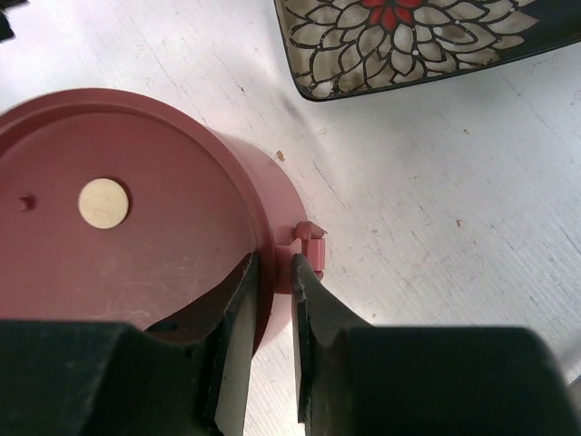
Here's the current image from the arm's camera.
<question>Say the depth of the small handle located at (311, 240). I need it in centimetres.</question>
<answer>18.1 cm</answer>
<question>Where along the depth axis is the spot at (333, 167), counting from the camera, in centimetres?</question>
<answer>20.5 cm</answer>
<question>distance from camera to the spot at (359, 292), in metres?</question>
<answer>0.203 m</answer>
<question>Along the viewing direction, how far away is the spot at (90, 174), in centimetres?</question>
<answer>15.5 cm</answer>
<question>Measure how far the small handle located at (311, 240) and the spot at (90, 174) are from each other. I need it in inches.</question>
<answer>4.2 in</answer>
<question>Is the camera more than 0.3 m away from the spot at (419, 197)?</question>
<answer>Nope</answer>
